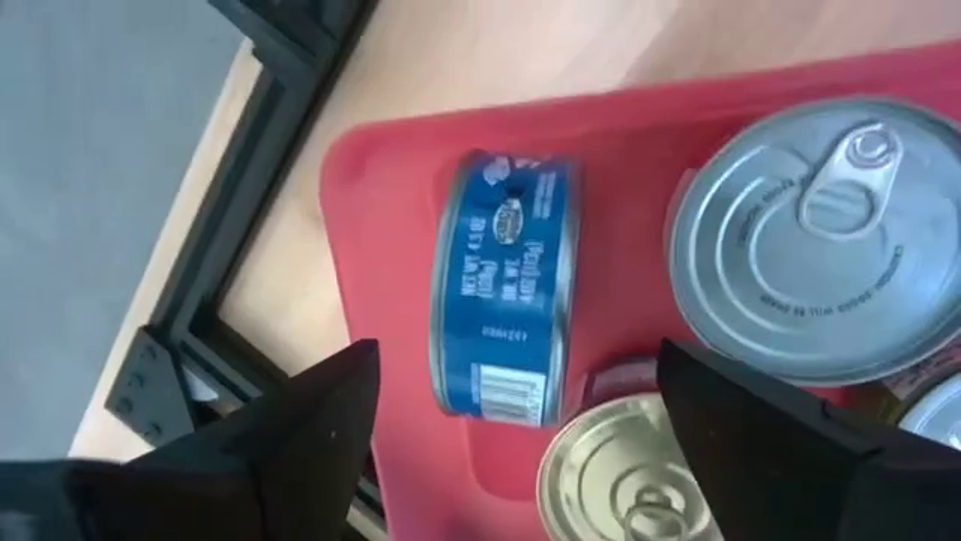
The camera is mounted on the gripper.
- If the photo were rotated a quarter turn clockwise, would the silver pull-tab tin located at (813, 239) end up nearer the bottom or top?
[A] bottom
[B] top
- A
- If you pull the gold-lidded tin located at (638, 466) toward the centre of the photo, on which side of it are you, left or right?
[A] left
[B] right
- A
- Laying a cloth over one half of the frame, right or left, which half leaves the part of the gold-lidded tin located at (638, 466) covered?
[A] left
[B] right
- B
